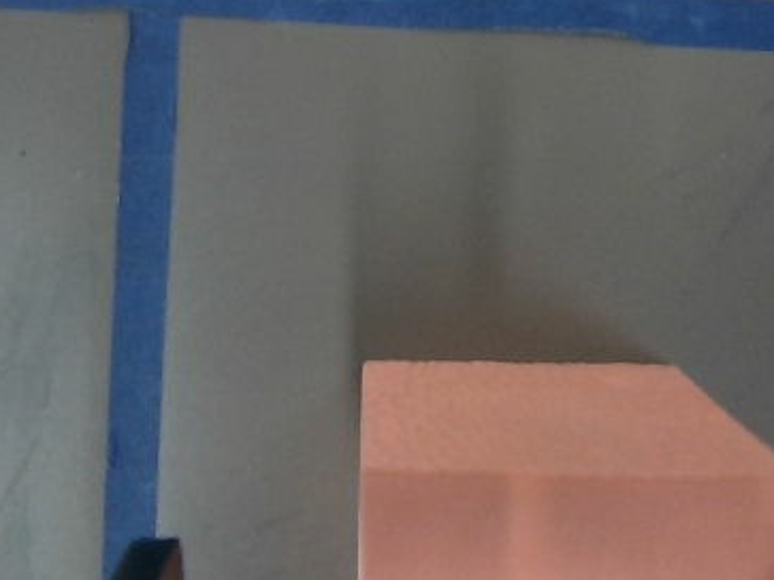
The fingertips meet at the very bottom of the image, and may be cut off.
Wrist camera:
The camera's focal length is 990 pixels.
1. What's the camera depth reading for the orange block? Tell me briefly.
Roughly 5.1 inches from the viewpoint.
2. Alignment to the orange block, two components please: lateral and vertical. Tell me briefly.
Slide 0.4 inches right and 0.7 inches up.
